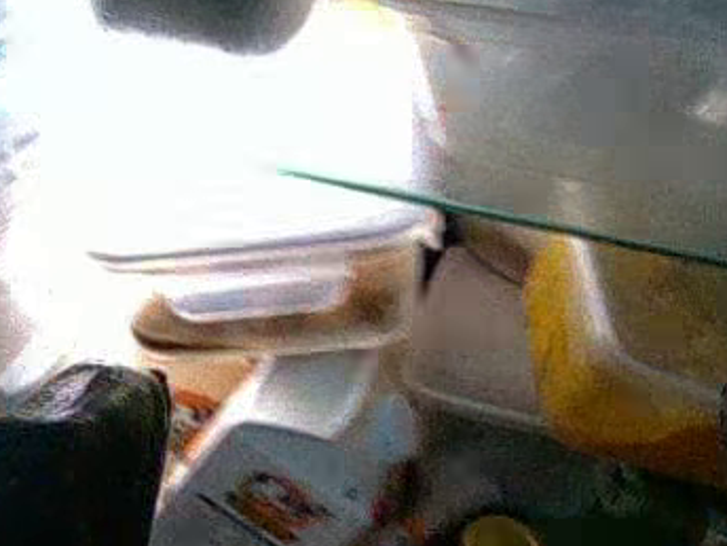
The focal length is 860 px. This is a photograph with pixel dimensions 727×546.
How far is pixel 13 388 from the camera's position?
1.143 feet

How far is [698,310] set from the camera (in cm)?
31.0

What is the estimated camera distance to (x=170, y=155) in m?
0.301

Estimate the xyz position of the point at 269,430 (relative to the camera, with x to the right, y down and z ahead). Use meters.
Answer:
(-0.034, 0.057, 0.307)

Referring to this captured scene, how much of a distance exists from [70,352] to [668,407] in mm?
242

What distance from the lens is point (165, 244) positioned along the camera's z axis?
29.9cm

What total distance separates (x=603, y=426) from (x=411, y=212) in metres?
0.105

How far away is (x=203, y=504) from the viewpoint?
331 mm

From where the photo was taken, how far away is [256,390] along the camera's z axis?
31.4 cm

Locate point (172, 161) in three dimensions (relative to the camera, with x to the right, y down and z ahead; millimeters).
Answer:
(-66, -38, 301)

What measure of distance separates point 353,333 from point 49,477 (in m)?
0.257

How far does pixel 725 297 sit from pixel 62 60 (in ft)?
0.831

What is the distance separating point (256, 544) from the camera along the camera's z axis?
0.334 meters

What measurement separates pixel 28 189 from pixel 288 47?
109mm

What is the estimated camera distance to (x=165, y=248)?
29.9 cm

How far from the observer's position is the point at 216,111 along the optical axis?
0.297m

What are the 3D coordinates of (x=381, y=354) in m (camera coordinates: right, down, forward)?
(0.007, 0.032, 0.333)

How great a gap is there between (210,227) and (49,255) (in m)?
0.072
